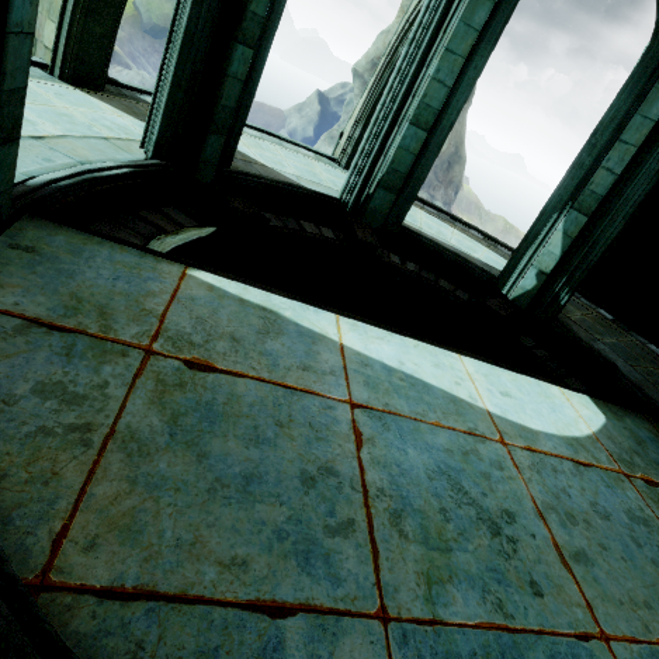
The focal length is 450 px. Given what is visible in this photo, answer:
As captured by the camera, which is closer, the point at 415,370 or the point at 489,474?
the point at 489,474

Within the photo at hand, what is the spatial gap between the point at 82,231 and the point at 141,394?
2422 mm

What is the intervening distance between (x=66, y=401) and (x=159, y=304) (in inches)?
49.0

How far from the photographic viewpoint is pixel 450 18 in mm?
6520

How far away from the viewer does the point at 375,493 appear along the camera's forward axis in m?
3.17

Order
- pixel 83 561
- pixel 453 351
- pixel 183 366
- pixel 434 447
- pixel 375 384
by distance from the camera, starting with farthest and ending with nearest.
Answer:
pixel 453 351 → pixel 375 384 → pixel 434 447 → pixel 183 366 → pixel 83 561

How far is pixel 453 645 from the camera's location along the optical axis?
2539mm

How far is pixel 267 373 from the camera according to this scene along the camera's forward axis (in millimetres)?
3727

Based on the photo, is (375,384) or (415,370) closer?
(375,384)

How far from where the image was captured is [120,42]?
53.6 metres

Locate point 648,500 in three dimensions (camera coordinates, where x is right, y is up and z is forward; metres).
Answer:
(3.25, -1.73, 4.48)

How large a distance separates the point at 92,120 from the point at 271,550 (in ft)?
21.6

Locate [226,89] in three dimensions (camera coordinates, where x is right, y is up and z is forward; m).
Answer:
(-1.34, 3.18, 5.79)

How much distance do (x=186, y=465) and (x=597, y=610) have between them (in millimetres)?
2905

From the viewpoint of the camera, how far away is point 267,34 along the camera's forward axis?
234 inches

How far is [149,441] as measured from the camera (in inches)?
111

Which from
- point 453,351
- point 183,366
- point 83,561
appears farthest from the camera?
point 453,351

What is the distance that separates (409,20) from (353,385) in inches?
337

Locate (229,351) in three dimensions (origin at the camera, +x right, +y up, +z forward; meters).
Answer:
(-0.79, -0.17, 3.75)

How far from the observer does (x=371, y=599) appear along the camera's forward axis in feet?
8.43

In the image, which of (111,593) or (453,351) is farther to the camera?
(453,351)

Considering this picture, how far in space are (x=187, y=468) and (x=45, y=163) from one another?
4010 millimetres

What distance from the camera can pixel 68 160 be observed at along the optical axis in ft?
17.0
